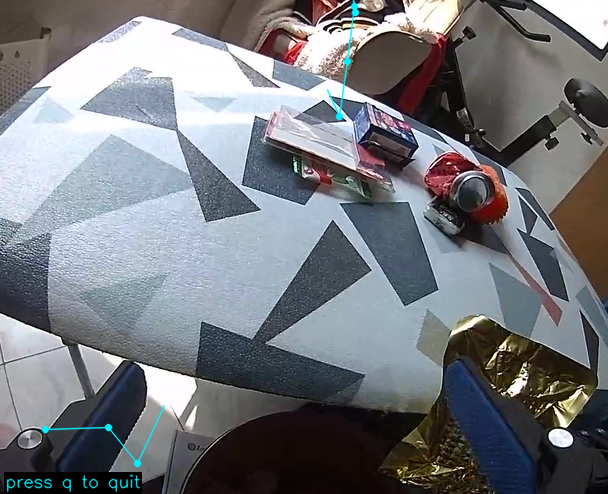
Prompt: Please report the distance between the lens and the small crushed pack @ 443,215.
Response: around 432 mm

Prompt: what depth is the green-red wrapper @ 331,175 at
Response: around 394 mm

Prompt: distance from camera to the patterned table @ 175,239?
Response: around 267 mm

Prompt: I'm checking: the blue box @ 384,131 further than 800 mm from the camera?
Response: no

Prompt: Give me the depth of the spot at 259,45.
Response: around 1031 mm

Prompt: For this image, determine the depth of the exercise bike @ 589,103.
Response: around 872 mm

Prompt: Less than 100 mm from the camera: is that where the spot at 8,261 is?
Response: no

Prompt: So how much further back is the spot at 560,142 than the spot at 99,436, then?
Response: around 1092 mm

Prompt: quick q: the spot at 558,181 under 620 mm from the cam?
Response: no

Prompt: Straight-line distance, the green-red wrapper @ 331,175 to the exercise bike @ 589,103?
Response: around 1091 mm

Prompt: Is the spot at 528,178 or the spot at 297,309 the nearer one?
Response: the spot at 297,309

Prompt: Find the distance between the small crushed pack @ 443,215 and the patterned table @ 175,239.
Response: around 315 mm

